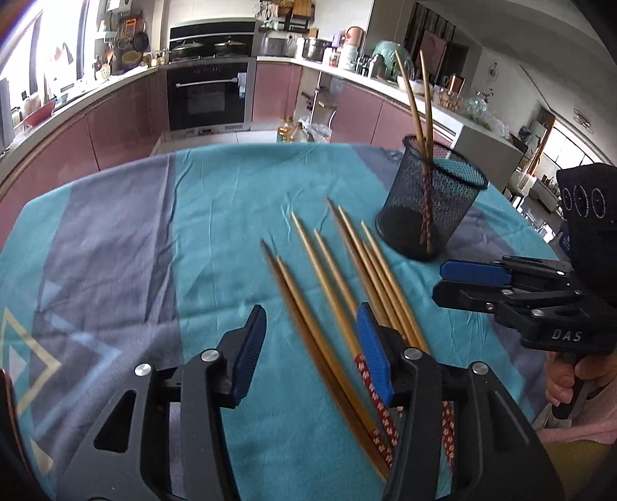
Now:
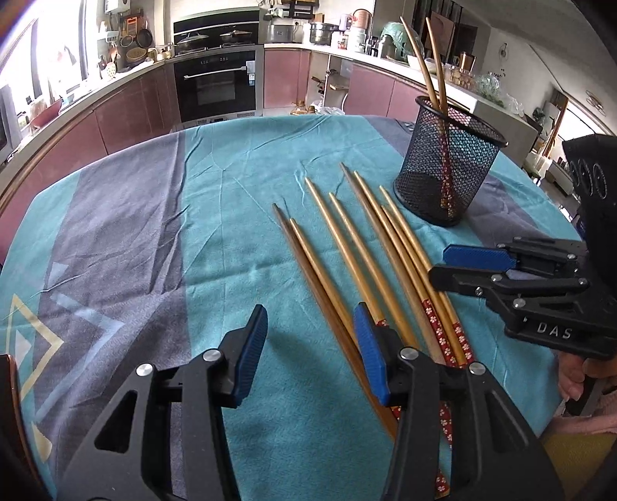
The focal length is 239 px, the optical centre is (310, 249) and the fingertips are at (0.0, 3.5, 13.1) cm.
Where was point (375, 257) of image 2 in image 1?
[354, 295]
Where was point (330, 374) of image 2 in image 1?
[313, 401]
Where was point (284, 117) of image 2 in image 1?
[273, 144]
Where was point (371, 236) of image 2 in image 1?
[352, 274]
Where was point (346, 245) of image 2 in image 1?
[328, 284]
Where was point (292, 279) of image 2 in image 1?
[278, 315]
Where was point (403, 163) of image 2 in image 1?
[387, 198]
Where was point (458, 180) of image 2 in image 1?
[439, 214]
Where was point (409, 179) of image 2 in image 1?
[392, 214]
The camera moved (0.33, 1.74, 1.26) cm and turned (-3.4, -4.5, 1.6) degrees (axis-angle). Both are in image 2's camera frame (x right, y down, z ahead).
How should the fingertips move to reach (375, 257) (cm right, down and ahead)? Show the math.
Same point in image 1: (354, 295)
Lens distortion: small
Corrected for the turn = (354, 295) rotated by (3.4, 4.5, -1.6) degrees = (374, 280)
Shift in y = 280 - 257 = 23 px
Pixels from centre = 280 - 249 = 31 px
Depth = (focal length · move down - pixels from centre · move ahead) / shift = (239 · 1.74 - 31 · 1.26) / 23 = (415.86 - 39.06) / 23 = 376.8 / 23 = 16.4 cm
Right of the camera = (x - centre x) · depth / focal length = (375 - 310) · 16.4 / 239 = 4.5 cm
Down from the camera = (y - centre y) · depth / focal length = (257 - 249) · 16.4 / 239 = 0.5 cm
Offset = (right, down, depth) - fingertips = (4.5, 0.5, 16.4) - (0.0, 3.5, 13.1) = (4.5, -3.0, 3.3) cm
Between the fingers? no
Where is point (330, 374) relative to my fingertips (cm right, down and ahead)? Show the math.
Same point in image 1: (313, 401)
Lens distortion: too large to triangulate
Estimated depth ≈ 11.2 cm
Right of the camera ≈ 1.0 cm
Down from the camera ≈ 6.5 cm
Offset = (right, down, depth) - fingertips = (1.0, 6.5, 11.2) - (0.0, 3.5, 13.1) = (1.0, 3.0, -1.9) cm
Between the fingers? no
